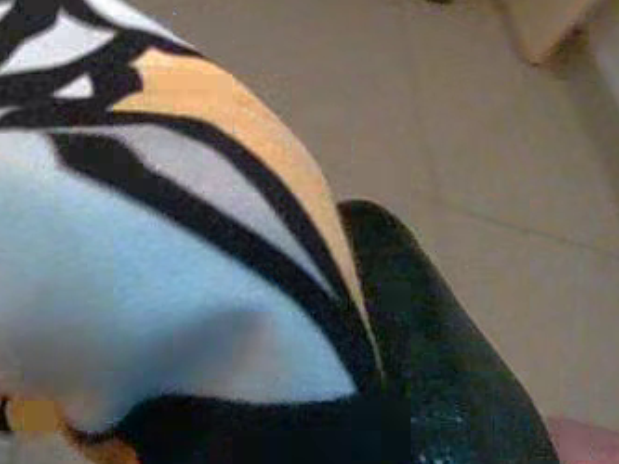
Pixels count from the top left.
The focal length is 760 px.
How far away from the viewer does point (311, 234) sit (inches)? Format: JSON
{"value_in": 2.5}
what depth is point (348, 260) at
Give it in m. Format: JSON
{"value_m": 0.066}
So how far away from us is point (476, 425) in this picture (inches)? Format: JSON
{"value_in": 2.5}
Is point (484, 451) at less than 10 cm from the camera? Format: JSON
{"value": true}
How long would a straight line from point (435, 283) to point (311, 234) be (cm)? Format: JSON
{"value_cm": 1.7}
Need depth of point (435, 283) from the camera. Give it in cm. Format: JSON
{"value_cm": 7.5}
